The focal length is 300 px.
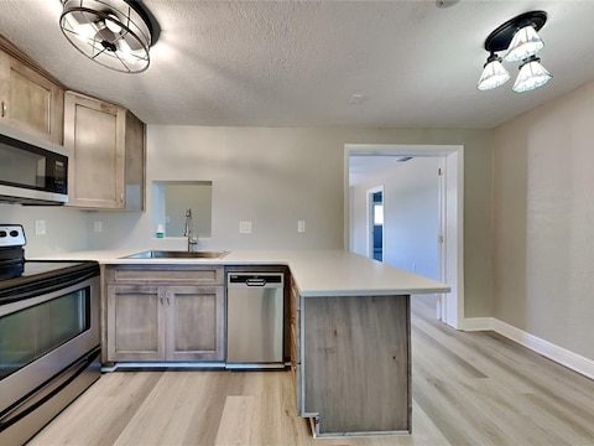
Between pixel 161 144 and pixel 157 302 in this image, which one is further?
pixel 161 144

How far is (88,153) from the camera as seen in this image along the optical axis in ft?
7.33

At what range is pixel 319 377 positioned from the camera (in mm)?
1573

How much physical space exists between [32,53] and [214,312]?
2002 mm

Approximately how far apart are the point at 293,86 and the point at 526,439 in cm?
248

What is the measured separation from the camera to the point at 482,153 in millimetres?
3250

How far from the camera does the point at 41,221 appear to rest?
7.13 feet

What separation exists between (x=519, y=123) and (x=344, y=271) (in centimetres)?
244

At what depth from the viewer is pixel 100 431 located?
154cm

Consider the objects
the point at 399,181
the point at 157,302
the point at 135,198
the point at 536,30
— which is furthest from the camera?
the point at 399,181

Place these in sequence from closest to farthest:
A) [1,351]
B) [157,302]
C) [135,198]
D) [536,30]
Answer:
[1,351], [536,30], [157,302], [135,198]

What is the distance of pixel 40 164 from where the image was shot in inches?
69.1

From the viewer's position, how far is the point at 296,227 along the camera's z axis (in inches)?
120

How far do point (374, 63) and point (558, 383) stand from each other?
8.21 ft

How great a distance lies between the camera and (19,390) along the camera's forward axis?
4.53ft

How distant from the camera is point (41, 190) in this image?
176 centimetres

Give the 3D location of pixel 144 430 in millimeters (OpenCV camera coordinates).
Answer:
(-833, 1123, 1570)

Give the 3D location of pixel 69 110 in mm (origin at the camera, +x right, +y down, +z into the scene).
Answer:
(-1704, -836, 2129)

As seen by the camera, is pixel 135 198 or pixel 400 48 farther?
pixel 135 198

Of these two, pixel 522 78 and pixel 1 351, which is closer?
pixel 1 351

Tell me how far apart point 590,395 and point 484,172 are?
2016 mm

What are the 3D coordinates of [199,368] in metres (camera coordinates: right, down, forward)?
(-0.76, 1.12, 2.26)

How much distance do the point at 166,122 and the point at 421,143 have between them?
2542 mm
